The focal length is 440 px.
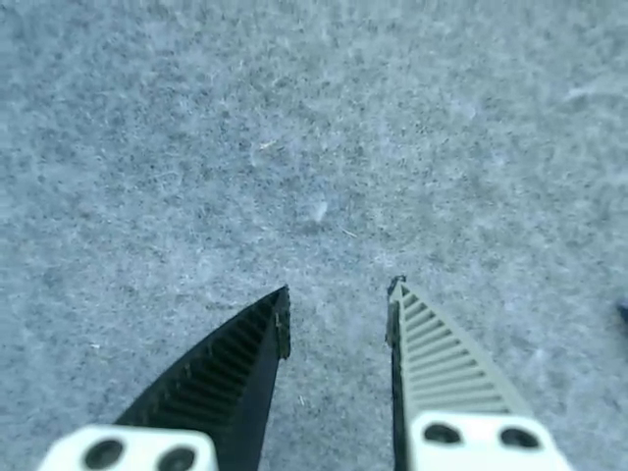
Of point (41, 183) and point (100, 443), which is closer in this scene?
point (100, 443)

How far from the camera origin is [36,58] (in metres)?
0.131

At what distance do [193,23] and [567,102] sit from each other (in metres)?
0.108

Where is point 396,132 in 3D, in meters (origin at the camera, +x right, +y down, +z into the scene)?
(0.024, -0.030, 0.130)

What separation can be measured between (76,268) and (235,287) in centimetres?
5.3

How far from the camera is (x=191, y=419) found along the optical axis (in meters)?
0.083

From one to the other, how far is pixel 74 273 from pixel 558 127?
15.6 centimetres

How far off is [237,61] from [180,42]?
1.7 cm

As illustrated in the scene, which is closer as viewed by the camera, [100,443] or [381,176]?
[100,443]

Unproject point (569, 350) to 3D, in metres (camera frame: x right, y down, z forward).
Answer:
(0.082, 0.037, 0.142)

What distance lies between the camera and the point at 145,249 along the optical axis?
5.63 inches

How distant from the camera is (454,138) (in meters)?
0.129

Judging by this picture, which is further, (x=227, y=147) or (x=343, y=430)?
(x=343, y=430)

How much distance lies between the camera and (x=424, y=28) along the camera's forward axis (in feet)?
0.403

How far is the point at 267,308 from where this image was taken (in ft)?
0.403

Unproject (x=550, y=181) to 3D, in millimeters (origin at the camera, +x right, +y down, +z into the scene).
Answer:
(69, -16, 130)

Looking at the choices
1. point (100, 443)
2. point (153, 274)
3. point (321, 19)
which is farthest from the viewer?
point (153, 274)

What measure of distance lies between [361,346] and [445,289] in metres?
0.033

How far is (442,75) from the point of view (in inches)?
4.93

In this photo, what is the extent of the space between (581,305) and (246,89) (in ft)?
0.399

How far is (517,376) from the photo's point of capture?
0.145 metres

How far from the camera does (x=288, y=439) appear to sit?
15.6cm

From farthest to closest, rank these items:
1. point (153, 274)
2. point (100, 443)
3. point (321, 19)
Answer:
point (153, 274) → point (321, 19) → point (100, 443)
